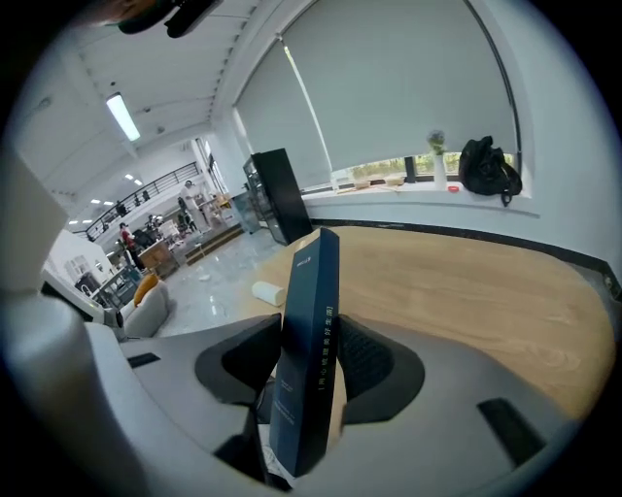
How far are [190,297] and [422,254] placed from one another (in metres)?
2.08

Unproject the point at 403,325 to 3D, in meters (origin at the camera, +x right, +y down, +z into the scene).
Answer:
(0.147, 0.129, 0.192)

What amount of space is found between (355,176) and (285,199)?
2.742ft

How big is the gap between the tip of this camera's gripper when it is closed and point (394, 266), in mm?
282

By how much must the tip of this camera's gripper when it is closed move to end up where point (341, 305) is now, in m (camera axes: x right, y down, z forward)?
(0.067, 0.066, 0.166)

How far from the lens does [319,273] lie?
96 millimetres

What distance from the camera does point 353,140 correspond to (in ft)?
3.88

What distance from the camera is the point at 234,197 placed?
243.8 cm

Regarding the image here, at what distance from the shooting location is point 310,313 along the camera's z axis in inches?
3.38

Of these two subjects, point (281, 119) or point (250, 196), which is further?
point (250, 196)

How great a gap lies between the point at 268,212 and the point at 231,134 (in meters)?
2.21

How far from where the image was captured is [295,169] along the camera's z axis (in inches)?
77.08

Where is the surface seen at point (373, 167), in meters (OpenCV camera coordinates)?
(0.651, -0.810, 1.358)

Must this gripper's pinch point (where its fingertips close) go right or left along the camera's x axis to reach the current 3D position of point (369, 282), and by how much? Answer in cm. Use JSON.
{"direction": "right", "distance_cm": 13.2}

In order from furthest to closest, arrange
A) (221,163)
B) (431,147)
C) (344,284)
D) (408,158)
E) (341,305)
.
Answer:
(221,163)
(408,158)
(431,147)
(344,284)
(341,305)

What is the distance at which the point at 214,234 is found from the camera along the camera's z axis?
3.09 m

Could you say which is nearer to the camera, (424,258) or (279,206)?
(424,258)

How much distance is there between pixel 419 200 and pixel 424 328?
3.493ft

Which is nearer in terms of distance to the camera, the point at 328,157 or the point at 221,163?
the point at 328,157

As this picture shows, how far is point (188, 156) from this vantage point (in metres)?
5.18

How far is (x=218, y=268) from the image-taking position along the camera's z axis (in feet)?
5.98

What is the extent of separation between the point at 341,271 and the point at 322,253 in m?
0.28

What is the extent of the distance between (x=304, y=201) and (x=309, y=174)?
376 mm

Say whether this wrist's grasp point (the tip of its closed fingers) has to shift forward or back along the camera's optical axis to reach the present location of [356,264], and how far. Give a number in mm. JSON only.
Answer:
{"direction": "forward", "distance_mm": 256}

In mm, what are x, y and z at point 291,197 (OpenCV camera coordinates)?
(-219, -512, 1530)

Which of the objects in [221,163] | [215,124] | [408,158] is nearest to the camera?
[408,158]

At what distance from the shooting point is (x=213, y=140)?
9.825 feet
